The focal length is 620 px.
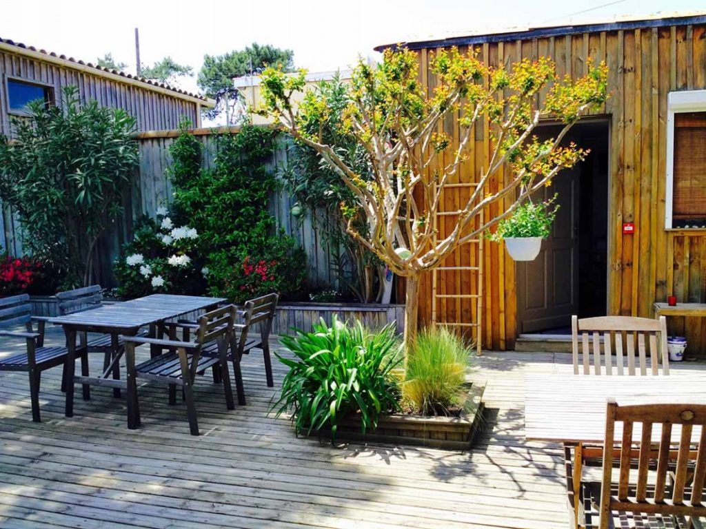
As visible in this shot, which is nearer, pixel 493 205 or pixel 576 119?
pixel 576 119

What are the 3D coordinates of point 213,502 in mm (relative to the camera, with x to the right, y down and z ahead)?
(-727, 1241, 3240)

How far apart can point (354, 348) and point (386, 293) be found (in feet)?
9.84

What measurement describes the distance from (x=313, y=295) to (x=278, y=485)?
13.7 feet

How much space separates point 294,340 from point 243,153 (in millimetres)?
3829

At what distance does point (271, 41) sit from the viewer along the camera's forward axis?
24156 millimetres

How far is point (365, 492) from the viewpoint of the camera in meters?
3.31

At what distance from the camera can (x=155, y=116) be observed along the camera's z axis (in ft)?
42.8

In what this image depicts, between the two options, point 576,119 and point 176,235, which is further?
point 176,235

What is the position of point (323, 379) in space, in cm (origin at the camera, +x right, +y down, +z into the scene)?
(-20, 76, 410)

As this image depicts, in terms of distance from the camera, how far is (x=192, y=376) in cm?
426

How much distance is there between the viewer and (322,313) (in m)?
7.12

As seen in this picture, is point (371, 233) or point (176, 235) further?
point (176, 235)

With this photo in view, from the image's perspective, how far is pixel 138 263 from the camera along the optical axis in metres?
7.79

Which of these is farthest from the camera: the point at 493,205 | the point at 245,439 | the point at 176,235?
the point at 176,235

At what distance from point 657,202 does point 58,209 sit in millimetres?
7007

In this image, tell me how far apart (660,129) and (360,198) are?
346cm

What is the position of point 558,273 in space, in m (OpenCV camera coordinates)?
(2.45, 0.11, 7.39)

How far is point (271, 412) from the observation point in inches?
184

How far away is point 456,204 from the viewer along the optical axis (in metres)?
6.69

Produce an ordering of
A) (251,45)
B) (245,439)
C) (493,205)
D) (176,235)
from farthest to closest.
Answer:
(251,45)
(176,235)
(493,205)
(245,439)

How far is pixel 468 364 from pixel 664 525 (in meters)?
2.81

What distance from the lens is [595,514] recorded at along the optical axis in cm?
236
